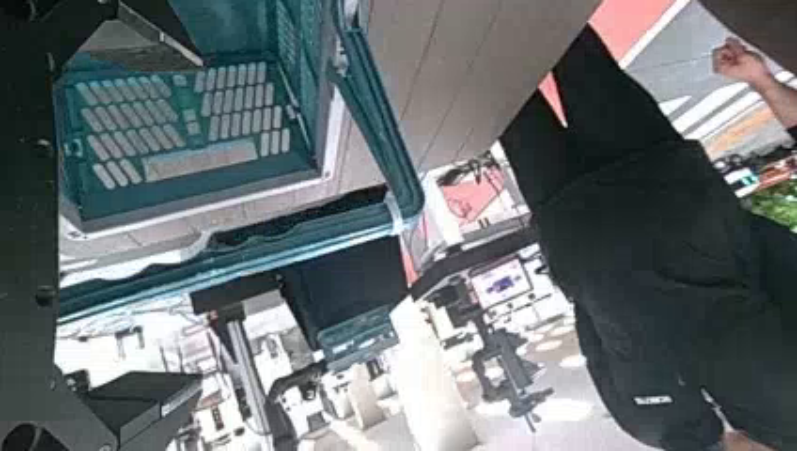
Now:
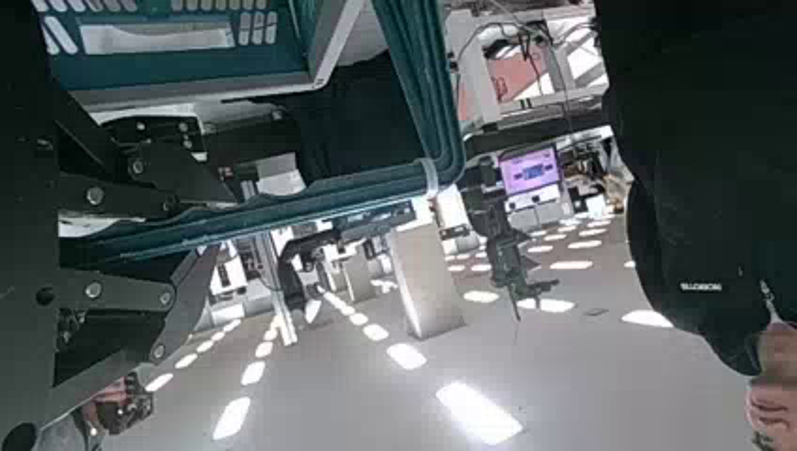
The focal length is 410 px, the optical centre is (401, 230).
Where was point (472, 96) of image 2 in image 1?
[433, 224]
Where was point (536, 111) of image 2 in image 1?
[496, 227]
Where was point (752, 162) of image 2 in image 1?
[656, 279]
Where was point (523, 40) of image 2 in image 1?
[474, 167]
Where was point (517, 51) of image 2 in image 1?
[470, 178]
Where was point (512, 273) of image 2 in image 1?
[502, 388]
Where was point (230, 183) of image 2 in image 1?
[216, 326]
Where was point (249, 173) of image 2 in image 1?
[234, 313]
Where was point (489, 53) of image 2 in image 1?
[446, 181]
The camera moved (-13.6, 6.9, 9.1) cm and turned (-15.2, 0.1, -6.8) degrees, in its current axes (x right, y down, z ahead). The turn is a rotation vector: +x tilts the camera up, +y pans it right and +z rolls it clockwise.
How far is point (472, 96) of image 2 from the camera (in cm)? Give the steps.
Match in image 1: (433, 224)
Lens distortion: small
With the camera's turn undone = (433, 224) rotated by (15.2, -0.1, 6.8) degrees = (441, 116)
Shift in x = 441 − 472 = -31 px
Pixels from centre = 441 − 401 = 40 px
Depth = (focal length × move right − pixels from centre × move ahead) / shift = (410 × (-13.6) − 40 × 9.1) / (-31) = (-5576 − 364) / (-31) = -5940 / (-31) = 191.6 cm
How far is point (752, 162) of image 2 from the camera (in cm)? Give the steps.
Match in image 1: (656, 279)
Lens distortion: small
With the camera's turn undone = (656, 279) rotated by (15.2, -0.1, 6.8) degrees = (652, 200)
Shift in x = 652 − 752 = -100 px
Pixels from centre = 652 − 401 = 251 px
Depth = (focal length × move right − pixels from centre × move ahead) / shift = (410 × (-13.6) − 251 × 9.1) / (-100) = (-5576 − 2284.1) / (-100) = -7860.1 / (-100) = 78.6 cm
